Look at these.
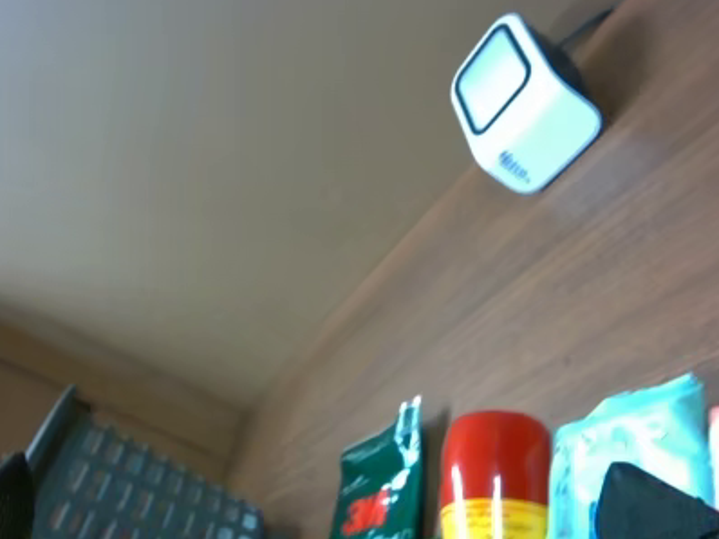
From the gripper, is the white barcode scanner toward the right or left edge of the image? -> right
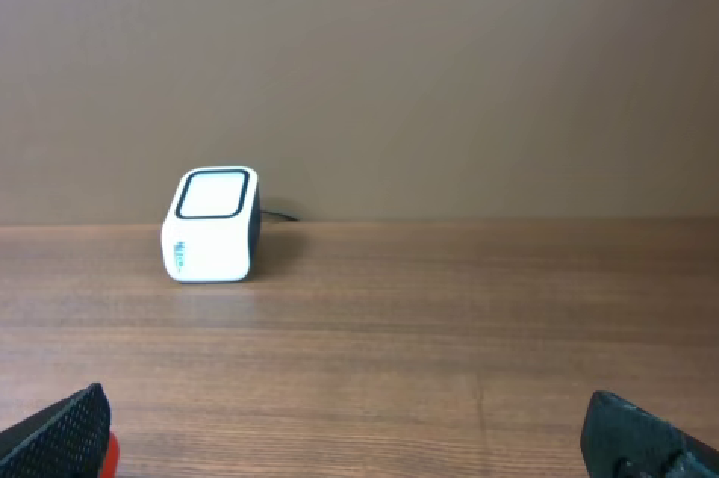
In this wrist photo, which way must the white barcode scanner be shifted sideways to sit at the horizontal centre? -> right
